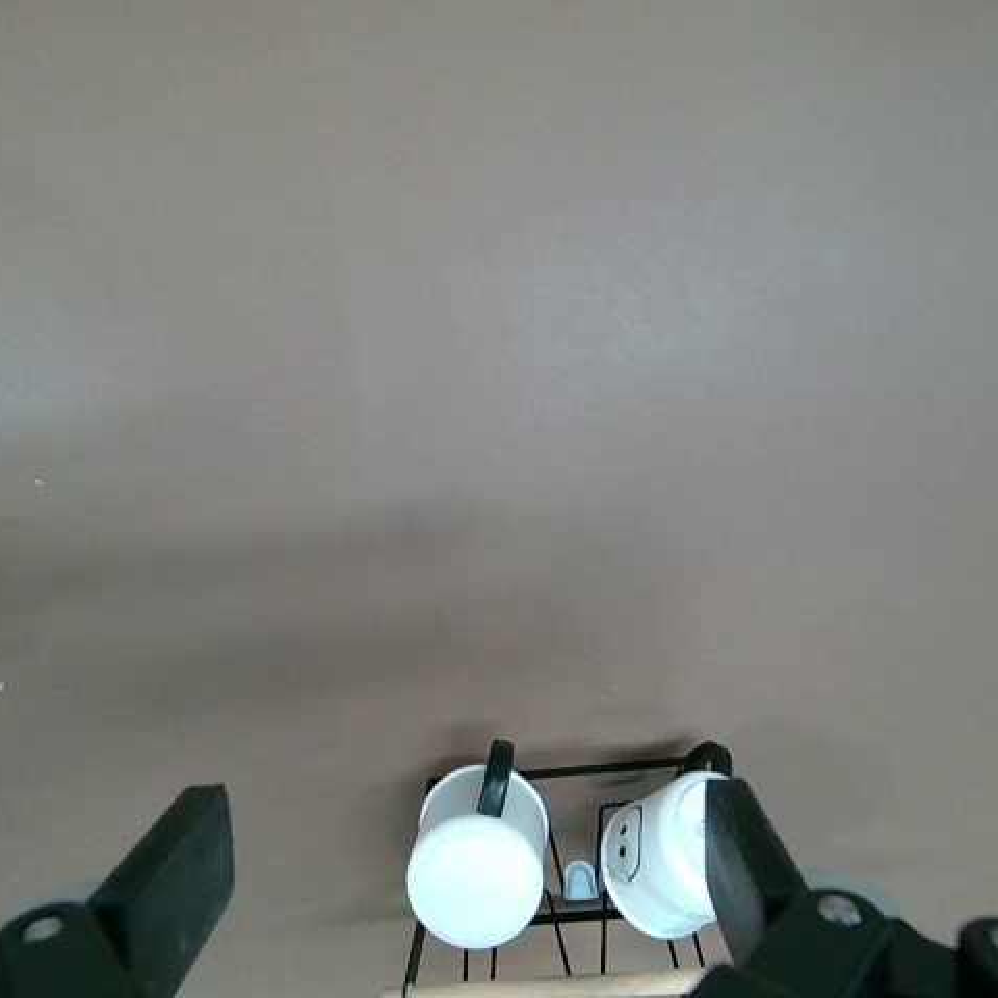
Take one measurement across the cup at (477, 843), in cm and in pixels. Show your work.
Physical size ≈ 8.4 cm
Endpoints: (415, 838), (544, 849)
Size in the image = sqrt((544 - 415)^2 + (849 - 838)^2) = 129 px
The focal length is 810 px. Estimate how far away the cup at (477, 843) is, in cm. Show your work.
Distance = focal length * physical size / size in the image = 810 * 8.4 / 129 = 52.7 cm
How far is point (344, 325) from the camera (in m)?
0.606
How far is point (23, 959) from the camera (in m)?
0.098
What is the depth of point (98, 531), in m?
0.630
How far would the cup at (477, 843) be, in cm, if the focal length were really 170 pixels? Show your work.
Distance = focal length * physical size / size in the image = 170 * 8.4 / 129 = 11.1 cm
